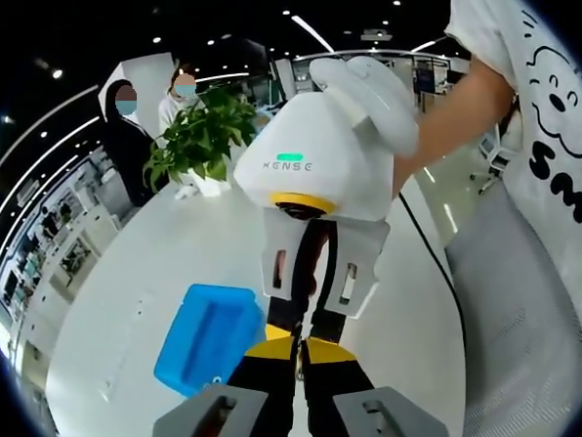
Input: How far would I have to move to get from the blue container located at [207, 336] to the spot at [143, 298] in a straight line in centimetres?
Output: 24.0 cm
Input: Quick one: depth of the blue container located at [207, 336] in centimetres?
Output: 27.4 cm
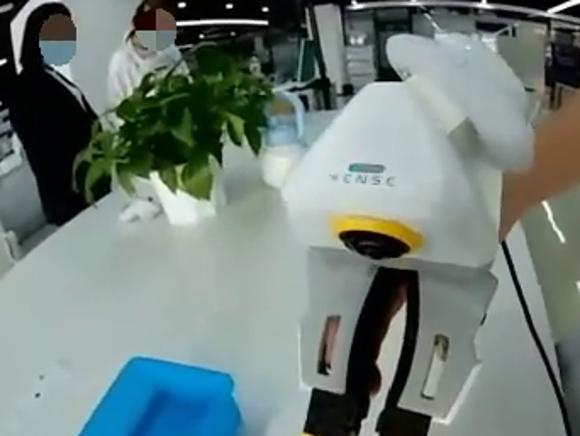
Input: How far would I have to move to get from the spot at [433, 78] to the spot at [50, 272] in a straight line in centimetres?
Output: 79.1 cm
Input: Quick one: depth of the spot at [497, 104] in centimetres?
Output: 10.4 cm
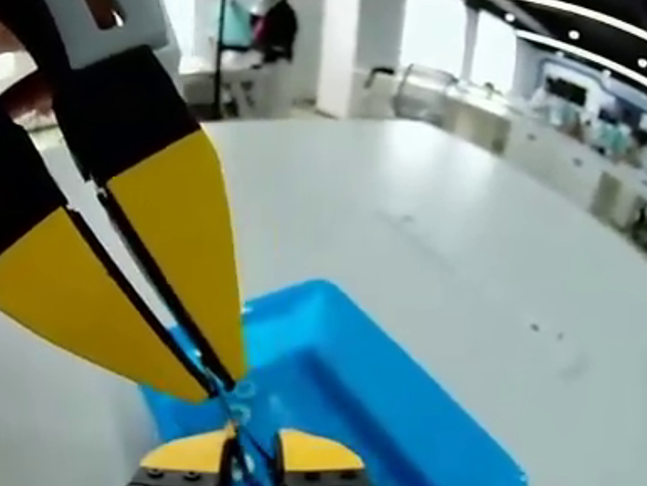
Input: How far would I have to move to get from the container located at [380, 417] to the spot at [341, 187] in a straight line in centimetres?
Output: 36.2 cm
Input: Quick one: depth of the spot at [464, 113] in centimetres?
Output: 240.6 cm
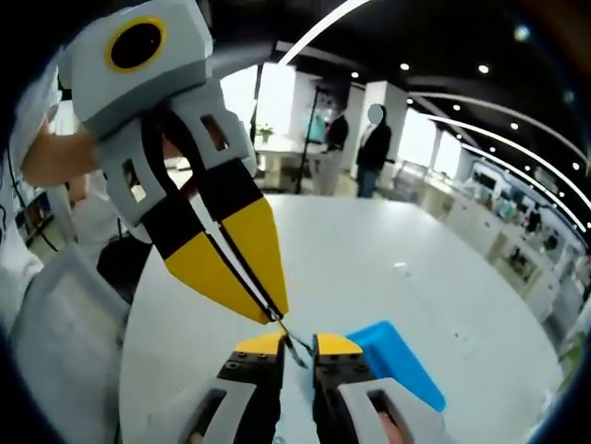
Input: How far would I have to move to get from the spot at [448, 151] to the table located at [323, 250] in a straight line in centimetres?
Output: 489.6 cm
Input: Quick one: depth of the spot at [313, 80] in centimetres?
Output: 138.6 cm
